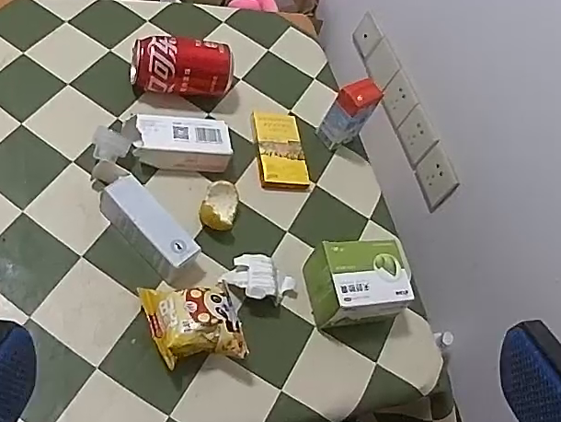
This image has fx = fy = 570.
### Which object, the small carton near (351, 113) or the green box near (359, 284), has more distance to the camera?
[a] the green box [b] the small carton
b

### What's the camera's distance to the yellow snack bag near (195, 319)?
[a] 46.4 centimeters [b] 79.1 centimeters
a

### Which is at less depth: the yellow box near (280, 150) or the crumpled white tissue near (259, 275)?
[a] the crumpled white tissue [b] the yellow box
a

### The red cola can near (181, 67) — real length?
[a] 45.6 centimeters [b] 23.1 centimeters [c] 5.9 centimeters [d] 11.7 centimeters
d

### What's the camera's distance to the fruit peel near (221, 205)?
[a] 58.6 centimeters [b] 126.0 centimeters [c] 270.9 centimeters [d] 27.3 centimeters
a

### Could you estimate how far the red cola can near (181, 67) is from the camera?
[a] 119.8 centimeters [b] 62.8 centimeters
b

